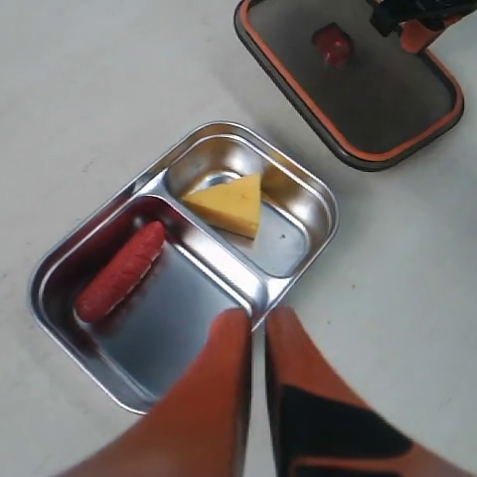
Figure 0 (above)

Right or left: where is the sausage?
Left
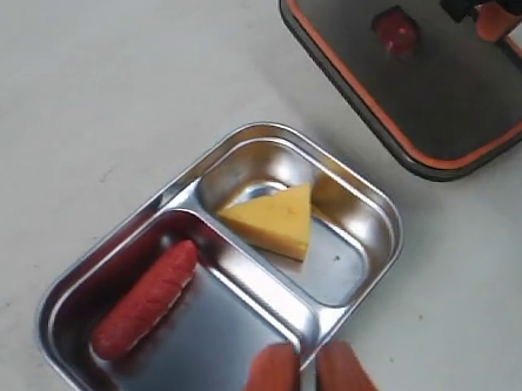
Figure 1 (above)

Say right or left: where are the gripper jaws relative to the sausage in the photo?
Right
